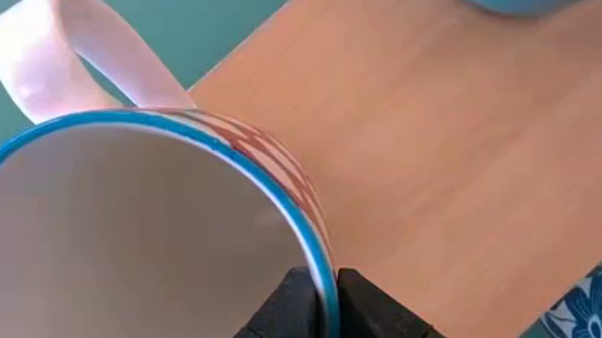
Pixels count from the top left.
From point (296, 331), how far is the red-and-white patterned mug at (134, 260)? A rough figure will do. roughly 8 centimetres
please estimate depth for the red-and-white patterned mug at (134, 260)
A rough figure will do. Roughly 13 centimetres from the viewpoint.
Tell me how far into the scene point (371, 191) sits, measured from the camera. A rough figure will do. Maybe 22 centimetres.
